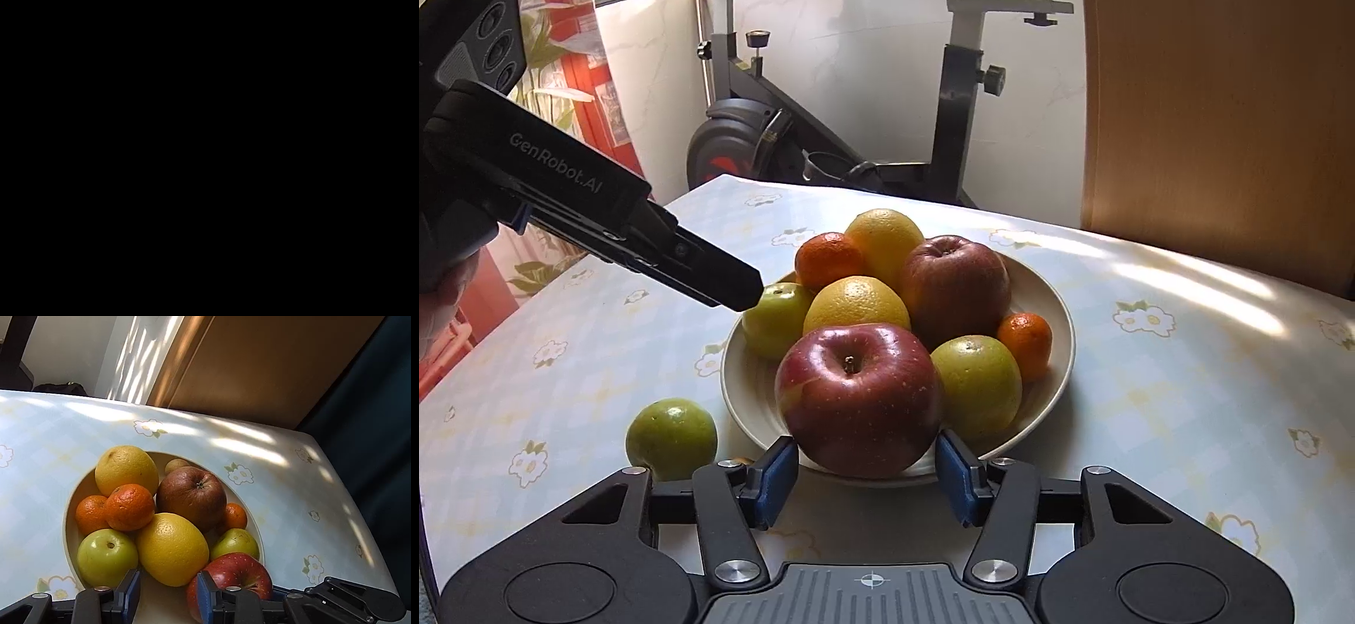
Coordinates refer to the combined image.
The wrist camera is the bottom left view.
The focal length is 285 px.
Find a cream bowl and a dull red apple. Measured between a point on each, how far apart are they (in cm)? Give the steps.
Cream bowl: at (69, 518), depth ≈ 22.4 cm
Dull red apple: at (192, 497), depth ≈ 24.5 cm
Offset across the image ≈ 10.4 cm
Depth offset = 24.5 − 22.4 = 2.1 cm
Straight-line distance = √(offset across the image² + depth offset²) = √(10.4² + 2.1²) = 10.6 cm
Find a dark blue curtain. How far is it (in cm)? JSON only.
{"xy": [400, 423], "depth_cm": 40.7}
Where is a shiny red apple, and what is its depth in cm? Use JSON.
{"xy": [234, 575], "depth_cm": 20.3}
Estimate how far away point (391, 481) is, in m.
0.448
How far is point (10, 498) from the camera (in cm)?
23.8
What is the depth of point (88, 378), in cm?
98.1
